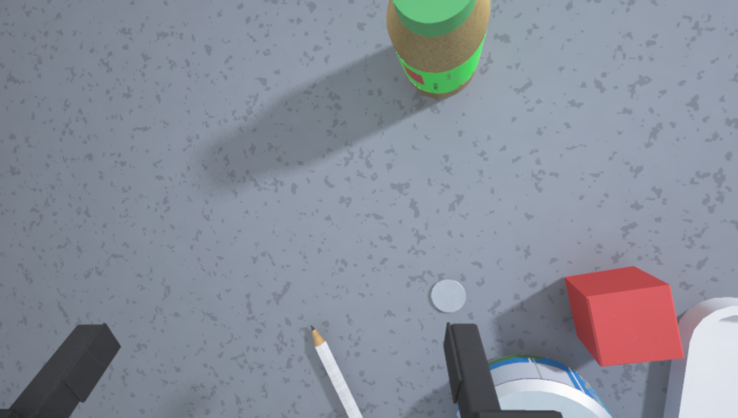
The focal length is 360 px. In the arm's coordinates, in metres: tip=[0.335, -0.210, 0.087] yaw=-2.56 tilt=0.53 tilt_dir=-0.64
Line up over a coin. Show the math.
Coin: pixel (448, 295)
Where the gripper would land: (369, 247)
Offset right in the picture ≈ 0.051 m
Offset up in the picture ≈ -0.028 m
Picture right, in the arm's axes = (cos(yaw), sin(yaw)) = (cos(-2.56), sin(-2.56)) = (-0.836, -0.549)
Picture up, in the arm's axes = (-sin(yaw), cos(yaw)) = (0.549, -0.836)
Move = offset right × picture right + offset up × picture up = 0.051 × (-0.836, -0.549) + (-0.028) × (0.549, -0.836) = (-0.058, -0.005) m
New position = tip + move = (0.335, -0.210) + (-0.058, -0.005) = (0.277, -0.215) m
Length of the move = √((-0.058)² + (-0.005)²) = 0.058 m
Already lined up (within 0.02 m)? 0.058 ≥ 0.02, so no
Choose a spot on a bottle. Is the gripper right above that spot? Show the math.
Bottle: pixel (438, 42)
Where the gripper would land: (369, 247)
Offset right in the picture ≈ 0.046 m
Offset up in the picture ≈ 0.098 m
Picture right, in the arm's axes = (cos(yaw), sin(yaw)) = (cos(-2.56), sin(-2.56)) = (-0.836, -0.549)
Picture up, in the arm's axes = (-sin(yaw), cos(yaw)) = (0.549, -0.836)
Move = offset right × picture right + offset up × picture up = 0.046 × (-0.836, -0.549) + 0.098 × (0.549, -0.836) = (0.015, -0.107) m
New position = tip + move = (0.335, -0.210) + (0.015, -0.107) = (0.350, -0.317) m
Length of the move = √(0.015² + (-0.107)²) = 0.108 m
Lined up (within 0.02 m)? 0.108 ≥ 0.02, so no
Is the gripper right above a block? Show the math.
Block: pixel (624, 316)
Where the gripper would land: (369, 247)
Offset right in the picture ≈ 0.134 m
Offset up in the picture ≈ -0.021 m
Picture right, in the arm's axes = (cos(yaw), sin(yaw)) = (cos(-2.56), sin(-2.56)) = (-0.836, -0.549)
Picture up, in the arm's axes = (-sin(yaw), cos(yaw)) = (0.549, -0.836)
Move = offset right × picture right + offset up × picture up = 0.134 × (-0.836, -0.549) + (-0.021) × (0.549, -0.836) = (-0.124, -0.056) m
New position = tip + move = (0.335, -0.210) + (-0.124, -0.056) = (0.211, -0.266) m
Length of the move = √((-0.124)² + (-0.056)²) = 0.136 m
Lined up (within 0.02 m)? 0.136 ≥ 0.02, so no
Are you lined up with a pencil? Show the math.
Pencil: pixel (335, 375)
Where the gripper would land: (369, 247)
Offset right in the picture ≈ -0.021 m
Offset up in the picture ≈ -0.085 m
Picture right, in the arm's axes = (cos(yaw), sin(yaw)) = (cos(-2.56), sin(-2.56)) = (-0.836, -0.549)
Picture up, in the arm's axes = (-sin(yaw), cos(yaw)) = (0.549, -0.836)
Move = offset right × picture right + offset up × picture up = -0.021 × (-0.836, -0.549) + (-0.085) × (0.549, -0.836) = (-0.029, 0.083) m
New position = tip + move = (0.335, -0.210) + (-0.029, 0.083) = (0.306, -0.127) m
Length of the move = √((-0.029)² + 0.083²) = 0.088 m
Lined up (within 0.02 m)? 0.088 ≥ 0.02, so no
